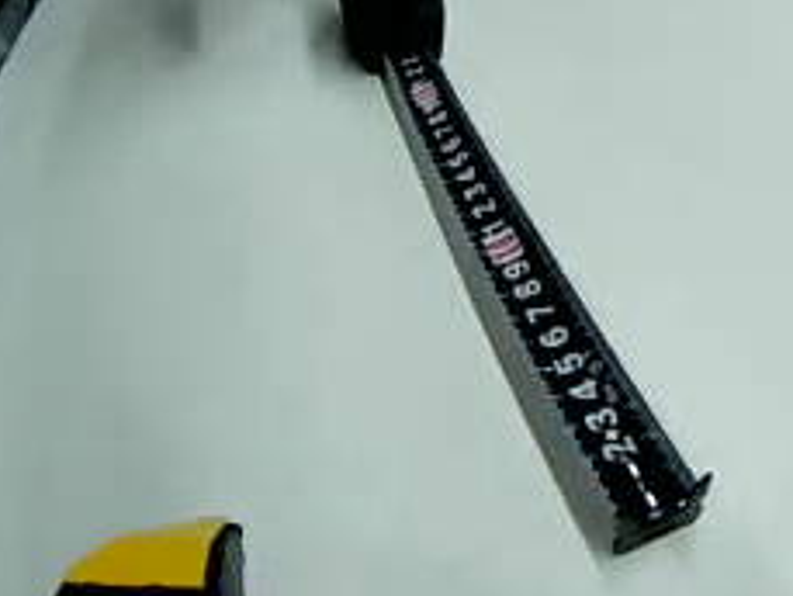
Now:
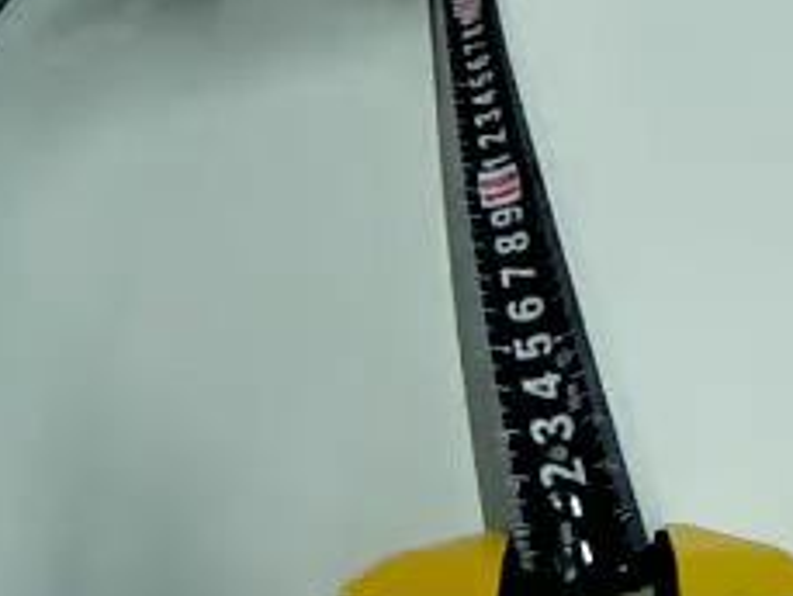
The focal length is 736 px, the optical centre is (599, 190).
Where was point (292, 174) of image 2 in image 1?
[314, 260]
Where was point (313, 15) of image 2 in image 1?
[284, 113]
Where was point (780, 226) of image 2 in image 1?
[725, 243]
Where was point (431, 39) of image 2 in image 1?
[399, 126]
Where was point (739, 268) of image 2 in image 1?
[700, 280]
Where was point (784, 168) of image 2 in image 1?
[718, 195]
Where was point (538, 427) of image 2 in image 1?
[590, 420]
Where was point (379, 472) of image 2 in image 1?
[464, 485]
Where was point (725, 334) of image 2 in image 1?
[702, 332]
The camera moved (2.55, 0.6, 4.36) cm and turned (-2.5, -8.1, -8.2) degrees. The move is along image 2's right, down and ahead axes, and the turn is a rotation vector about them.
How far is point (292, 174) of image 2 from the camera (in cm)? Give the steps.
Same point in image 1: (314, 260)
Lens distortion: too large to triangulate
Depth by eye ≈ 19.9 cm
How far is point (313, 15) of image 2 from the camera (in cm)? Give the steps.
Same point in image 1: (284, 113)
Lens distortion: too large to triangulate
Depth by eye ≈ 26.4 cm
